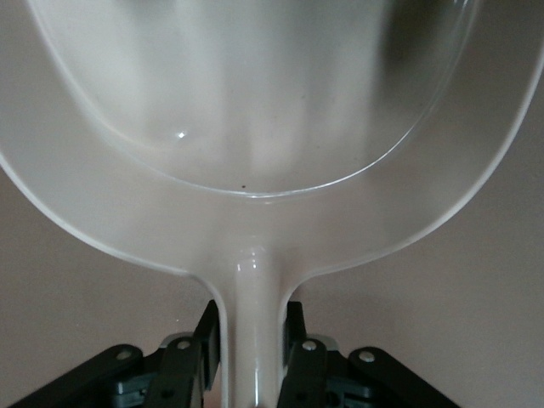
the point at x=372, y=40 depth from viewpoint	0.163 metres
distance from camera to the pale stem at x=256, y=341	0.140 metres
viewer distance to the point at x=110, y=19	0.157 metres
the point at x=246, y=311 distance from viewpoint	0.146 metres
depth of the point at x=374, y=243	0.152 metres
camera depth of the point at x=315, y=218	0.176 metres
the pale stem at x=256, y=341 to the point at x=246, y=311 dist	0.013 metres
